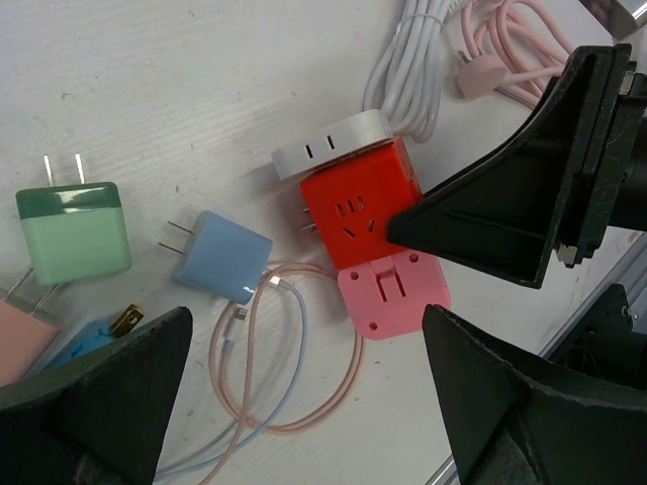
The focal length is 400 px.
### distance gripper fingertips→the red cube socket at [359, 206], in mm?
The straight-line distance between the gripper tips and the red cube socket at [359, 206] is 86 mm.

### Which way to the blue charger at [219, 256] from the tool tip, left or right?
With respect to the fingers, the blue charger at [219, 256] is located on the left.

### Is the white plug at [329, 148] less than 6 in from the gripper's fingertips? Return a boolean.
True

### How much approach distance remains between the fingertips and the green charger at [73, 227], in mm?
Ignoring sideways offset, the green charger at [73, 227] is ahead of the fingertips along the gripper's pointing direction by 47 mm.

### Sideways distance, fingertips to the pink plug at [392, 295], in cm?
The side offset from the fingertips to the pink plug at [392, 295] works out to 4.7 cm right.

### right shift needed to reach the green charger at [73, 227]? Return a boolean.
False

